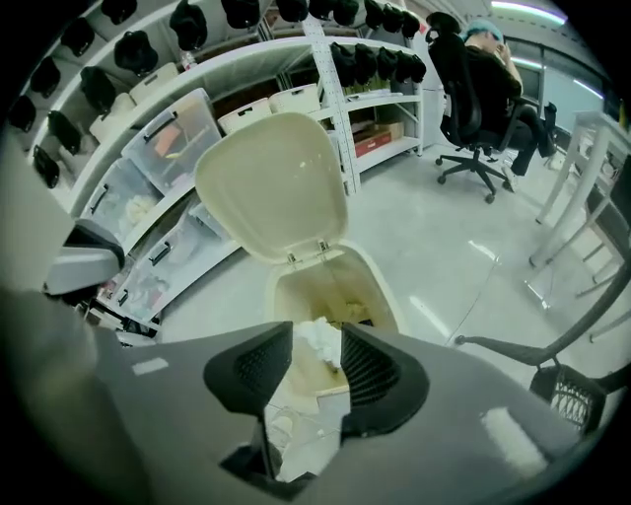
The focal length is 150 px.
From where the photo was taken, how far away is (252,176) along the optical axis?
0.559 feet

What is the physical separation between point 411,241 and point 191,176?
1.100 metres

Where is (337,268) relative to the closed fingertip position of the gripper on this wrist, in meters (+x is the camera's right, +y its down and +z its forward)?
(0.049, -0.015, 0.204)

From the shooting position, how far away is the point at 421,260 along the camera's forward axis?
0.611 meters

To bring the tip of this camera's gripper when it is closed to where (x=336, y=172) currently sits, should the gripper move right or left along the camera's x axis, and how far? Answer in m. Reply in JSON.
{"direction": "right", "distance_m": 0.032}

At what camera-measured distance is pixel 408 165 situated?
3.658 ft

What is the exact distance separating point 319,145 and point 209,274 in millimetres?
1214

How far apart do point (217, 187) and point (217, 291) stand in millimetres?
960

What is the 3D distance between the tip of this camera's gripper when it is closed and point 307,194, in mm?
171

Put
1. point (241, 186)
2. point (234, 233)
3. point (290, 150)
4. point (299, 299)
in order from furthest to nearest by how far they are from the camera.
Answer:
point (299, 299) → point (234, 233) → point (241, 186) → point (290, 150)

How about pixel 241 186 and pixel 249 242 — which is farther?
pixel 249 242

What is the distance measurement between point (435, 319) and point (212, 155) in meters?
0.758

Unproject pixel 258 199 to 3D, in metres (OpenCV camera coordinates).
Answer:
(-0.085, -0.074, 0.198)

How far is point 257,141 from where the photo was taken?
138 millimetres

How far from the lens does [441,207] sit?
2.446 ft

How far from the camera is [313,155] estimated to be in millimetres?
166

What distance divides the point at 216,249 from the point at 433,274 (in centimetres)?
118.9

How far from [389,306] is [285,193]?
223 millimetres

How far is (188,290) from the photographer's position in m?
0.951

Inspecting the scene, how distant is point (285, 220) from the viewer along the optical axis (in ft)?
0.774

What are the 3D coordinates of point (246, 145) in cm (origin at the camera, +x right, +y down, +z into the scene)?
(-8.1, -12.0, 13.8)

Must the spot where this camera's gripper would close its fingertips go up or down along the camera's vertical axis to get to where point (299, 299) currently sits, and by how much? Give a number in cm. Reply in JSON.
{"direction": "down", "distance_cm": 6.5}

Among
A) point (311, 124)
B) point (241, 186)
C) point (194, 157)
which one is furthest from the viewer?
point (194, 157)

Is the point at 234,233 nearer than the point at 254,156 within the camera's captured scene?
No

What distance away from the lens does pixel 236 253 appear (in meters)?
1.018

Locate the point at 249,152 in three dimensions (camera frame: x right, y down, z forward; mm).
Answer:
(-79, -115, 145)

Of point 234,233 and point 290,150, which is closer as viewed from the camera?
point 290,150
